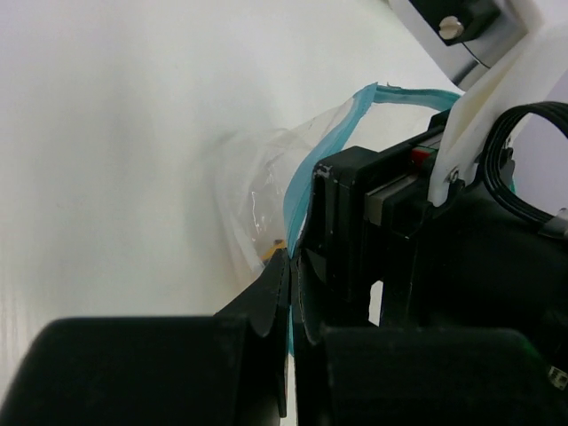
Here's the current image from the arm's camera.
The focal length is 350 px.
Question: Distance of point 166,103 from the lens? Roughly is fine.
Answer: I'd say 26 centimetres.

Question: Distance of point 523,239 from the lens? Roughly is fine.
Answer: I'd say 11 centimetres.

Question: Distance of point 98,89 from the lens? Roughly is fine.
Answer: I'd say 24 centimetres.

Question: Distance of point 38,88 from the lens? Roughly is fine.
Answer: I'd say 22 centimetres.

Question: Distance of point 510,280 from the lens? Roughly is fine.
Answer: I'd say 10 centimetres.

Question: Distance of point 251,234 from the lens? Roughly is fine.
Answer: I'd say 29 centimetres.

